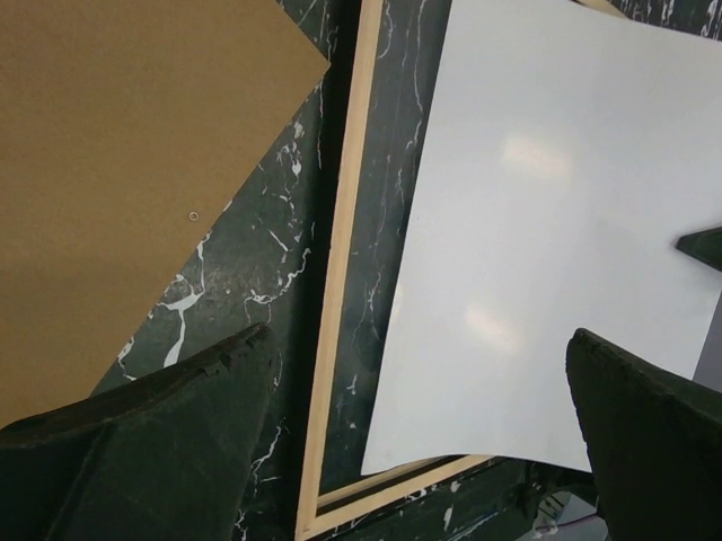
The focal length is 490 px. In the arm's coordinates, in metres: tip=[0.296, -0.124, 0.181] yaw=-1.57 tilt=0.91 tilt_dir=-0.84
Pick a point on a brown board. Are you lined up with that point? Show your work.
Brown board: pixel (132, 96)
Going straight down, the gripper lands at: (209, 236)
Error right in the image ≈ -0.027 m
Error up in the image ≈ 0.072 m
Image right, in the arm's axes = (cos(yaw), sin(yaw)) = (cos(-1.57), sin(-1.57)) = (0.001, -1.000)
Image up, in the arm's axes = (-sin(yaw), cos(yaw)) = (1.000, 0.001)
Move = error right × image right + error up × image up = -0.027 × (0.001, -1.000) + 0.072 × (1.000, 0.001) = (0.072, 0.027) m
Goal = tip + move = (0.296, -0.124) + (0.072, 0.027) = (0.368, -0.097) m
Distance to move = √(0.072² + 0.027²) = 0.077 m
Lined up (within 0.02 m)? 0.077 ≥ 0.02, so no
